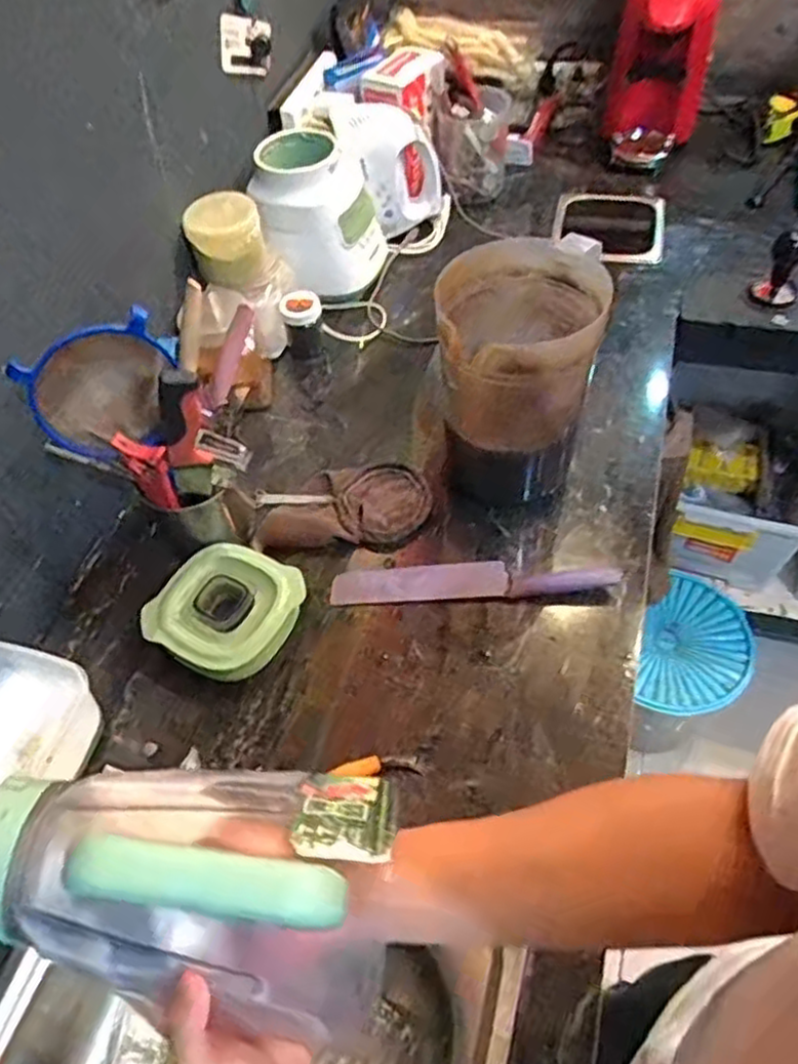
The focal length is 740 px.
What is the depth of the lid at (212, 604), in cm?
76.0
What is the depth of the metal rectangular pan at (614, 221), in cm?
116.1
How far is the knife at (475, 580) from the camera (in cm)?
77.8
